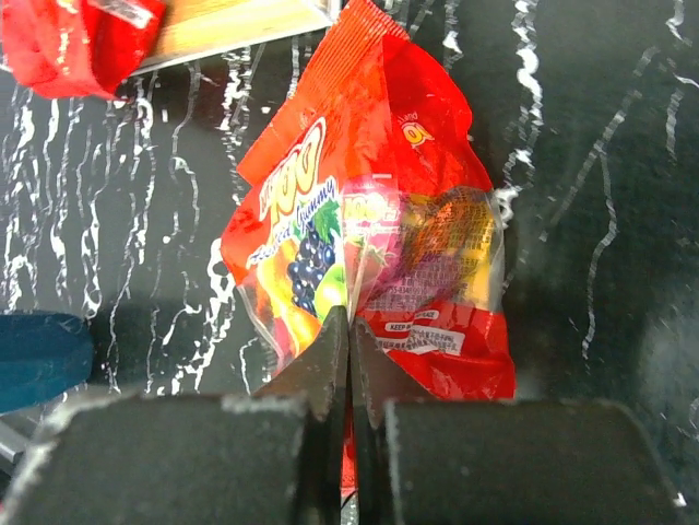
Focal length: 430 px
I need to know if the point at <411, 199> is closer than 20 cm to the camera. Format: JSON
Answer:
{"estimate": true}
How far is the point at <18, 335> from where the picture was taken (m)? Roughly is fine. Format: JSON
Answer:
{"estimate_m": 0.31}
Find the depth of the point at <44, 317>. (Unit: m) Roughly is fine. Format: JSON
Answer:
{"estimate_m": 0.34}
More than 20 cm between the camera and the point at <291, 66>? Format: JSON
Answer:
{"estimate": true}
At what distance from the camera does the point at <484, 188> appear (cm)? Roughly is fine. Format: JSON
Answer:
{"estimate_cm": 16}
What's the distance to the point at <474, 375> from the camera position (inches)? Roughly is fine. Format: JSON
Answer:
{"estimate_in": 6}
